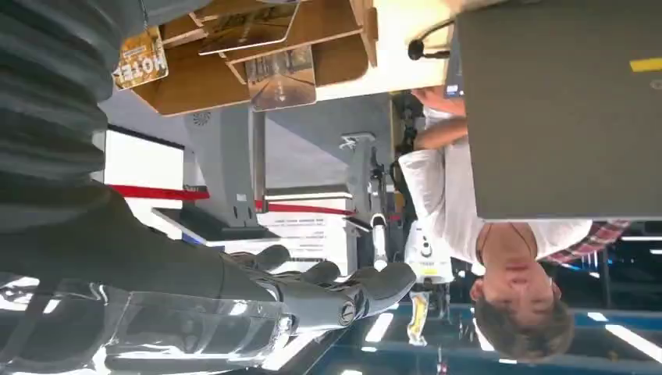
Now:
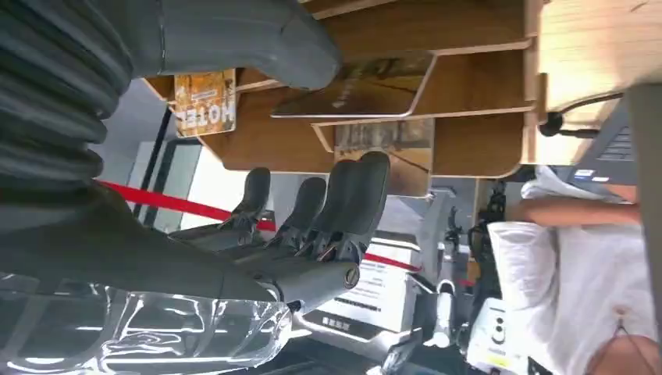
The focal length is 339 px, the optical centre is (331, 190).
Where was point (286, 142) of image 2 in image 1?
[209, 83]
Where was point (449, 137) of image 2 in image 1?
[323, 59]
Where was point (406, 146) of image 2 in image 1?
[296, 69]
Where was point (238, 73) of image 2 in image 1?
[161, 30]
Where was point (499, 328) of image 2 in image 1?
[426, 244]
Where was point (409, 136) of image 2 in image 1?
[297, 61]
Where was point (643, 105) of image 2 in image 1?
[465, 27]
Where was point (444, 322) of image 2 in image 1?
[381, 250]
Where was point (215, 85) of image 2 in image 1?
[143, 42]
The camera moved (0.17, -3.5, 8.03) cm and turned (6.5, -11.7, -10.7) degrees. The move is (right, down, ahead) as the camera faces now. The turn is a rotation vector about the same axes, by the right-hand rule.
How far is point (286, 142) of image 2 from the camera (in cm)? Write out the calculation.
Same point in image 1: (209, 83)
Lens distortion: small
With the camera's turn undone = (209, 83) rotated by (-6.5, 11.7, 10.7) degrees = (301, 115)
Shift in y = 115 - 142 = -27 px
Pixels from centre = 115 - 190 = -75 px
Depth = (focal length * move down - pixels from centre * move ahead) / shift = (339 * (-3.5) - (-75) * 8.03) / (-27) = (-1186.5 - (-602.25)) / (-27) = -584.25 / (-27) = 21.6 cm
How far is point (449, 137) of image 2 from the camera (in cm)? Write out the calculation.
Same point in image 1: (323, 59)
Lens distortion: small
With the camera's turn undone = (323, 59) rotated by (-6.5, 11.7, 10.7) degrees = (412, 106)
Shift in x = 412 - 449 = -37 px
Pixels from centre = 412 - 331 = 81 px
Depth = (focal length * move right - pixels from centre * move ahead) / shift = (339 * 0.17 - 81 * 8.03) / (-37) = (57.63 - 650.43) / (-37) = -592.8 / (-37) = 16.0 cm
